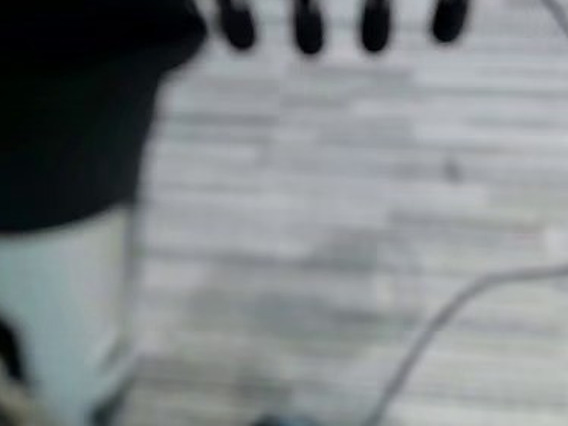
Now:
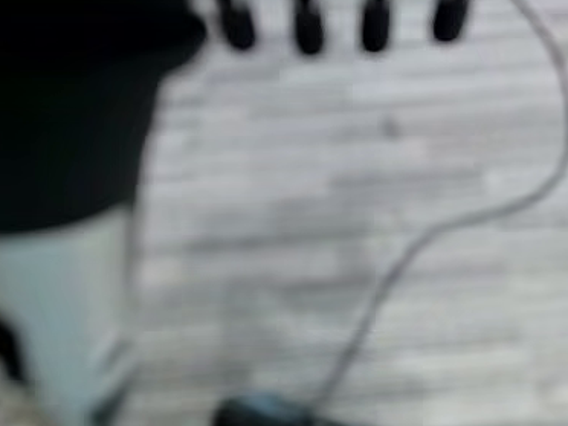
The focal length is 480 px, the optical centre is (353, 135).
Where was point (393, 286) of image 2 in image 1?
[439, 331]
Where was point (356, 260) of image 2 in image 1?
[403, 299]
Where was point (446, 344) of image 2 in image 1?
[489, 399]
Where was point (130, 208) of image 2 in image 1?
on the gripper
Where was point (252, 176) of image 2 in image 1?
[313, 200]
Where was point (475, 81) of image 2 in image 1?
[542, 137]
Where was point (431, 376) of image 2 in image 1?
out of view
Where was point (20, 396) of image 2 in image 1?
on the gripper
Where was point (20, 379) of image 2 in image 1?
on the gripper
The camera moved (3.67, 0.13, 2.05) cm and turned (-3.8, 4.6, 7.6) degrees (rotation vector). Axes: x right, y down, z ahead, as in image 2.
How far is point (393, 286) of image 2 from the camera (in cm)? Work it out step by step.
In image 1: (439, 331)
Lens distortion: small
Corrected for the turn = (439, 331) rotated by (3.8, -4.6, -7.6) degrees = (420, 283)
Shift in x = 420 - 393 = 27 px
Pixels from centre = 420 - 353 = 67 px
Depth = (focal length * move right - pixels from centre * move ahead) / shift = (480 * 3.67 - 67 * 2.05) / 27 = (1761.6 - 137.35) / 27 = 1624.25 / 27 = 60.2 cm
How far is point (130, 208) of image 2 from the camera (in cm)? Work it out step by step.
In image 1: it moves with the camera, so can't triangulate
Estimated depth ~ 21.1 cm
